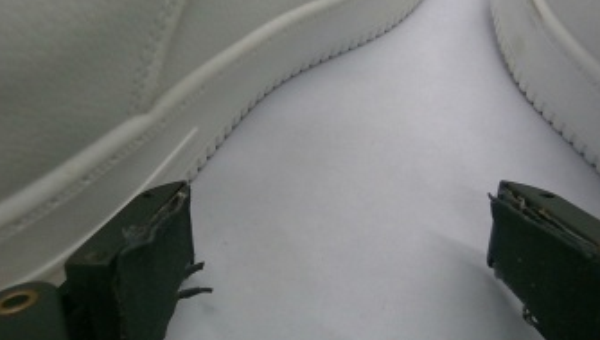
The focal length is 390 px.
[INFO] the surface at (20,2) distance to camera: 6.3 centimetres
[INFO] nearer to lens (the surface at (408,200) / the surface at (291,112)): the surface at (408,200)
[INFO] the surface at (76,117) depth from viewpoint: 8.0 centimetres
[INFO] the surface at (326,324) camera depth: 9.9 centimetres
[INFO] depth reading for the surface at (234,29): 11.2 centimetres
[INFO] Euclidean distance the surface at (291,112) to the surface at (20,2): 9.3 centimetres
